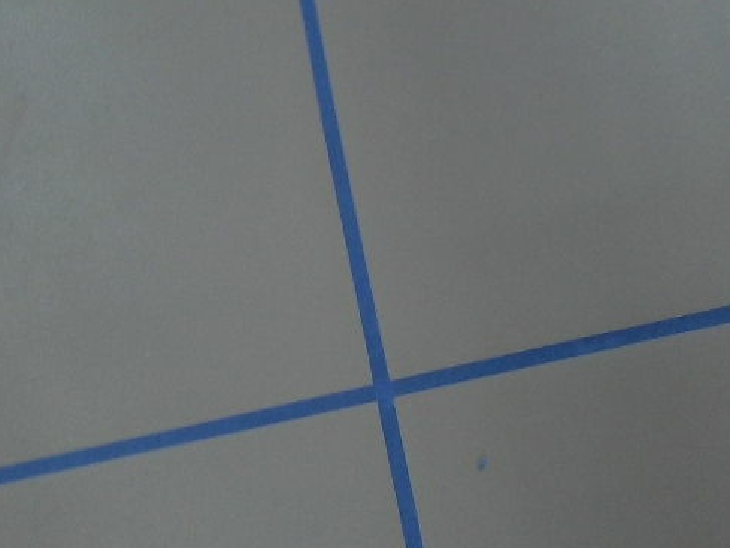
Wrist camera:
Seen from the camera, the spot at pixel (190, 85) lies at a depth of 45.5 cm.
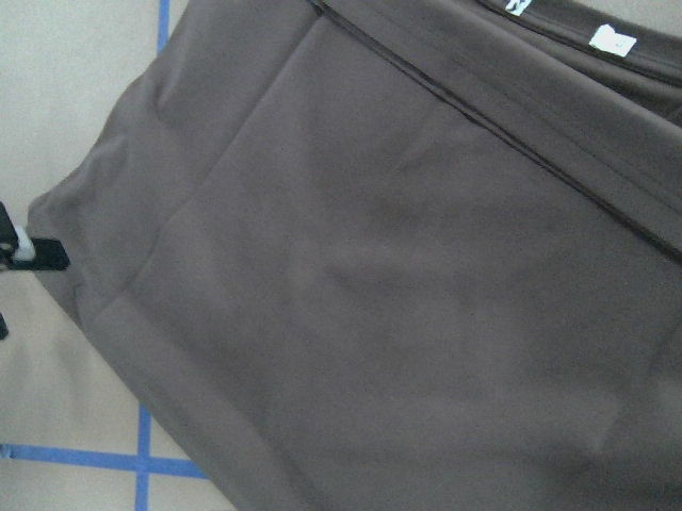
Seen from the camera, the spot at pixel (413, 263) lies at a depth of 27.0 cm.
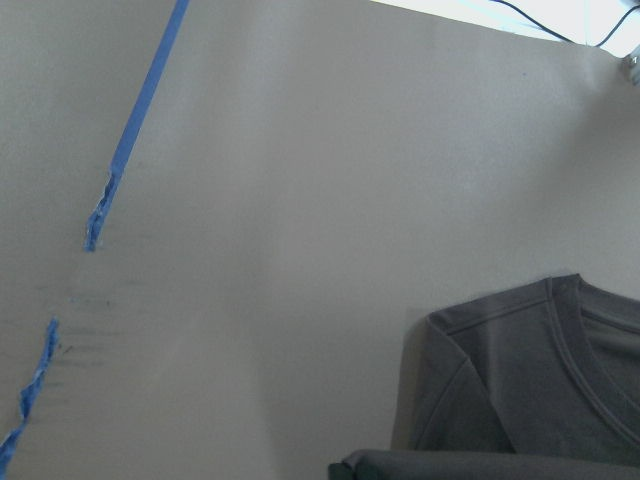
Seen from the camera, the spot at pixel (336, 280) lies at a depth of 30.0 cm.
